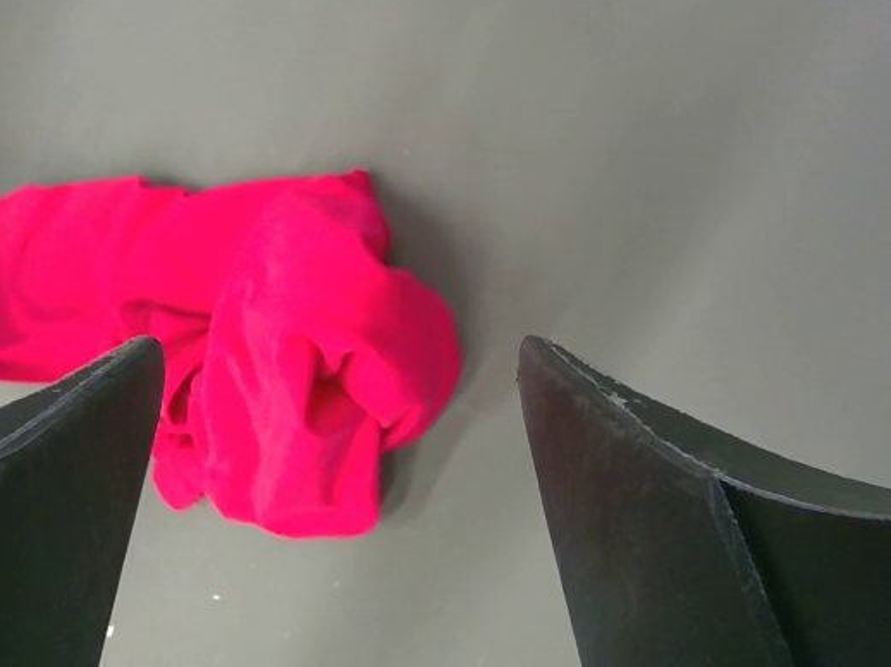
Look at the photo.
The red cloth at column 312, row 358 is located 5 inches from the end effector's fingertips.
